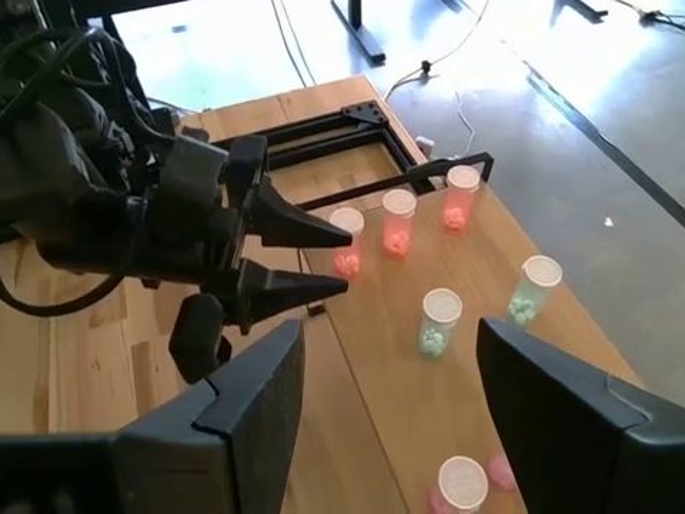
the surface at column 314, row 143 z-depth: 0.72 meters.
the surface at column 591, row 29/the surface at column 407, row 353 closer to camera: The surface at column 407, row 353.
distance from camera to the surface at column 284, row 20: 2.74 meters.
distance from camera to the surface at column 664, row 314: 1.50 meters.
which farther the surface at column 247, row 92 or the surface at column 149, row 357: The surface at column 247, row 92.
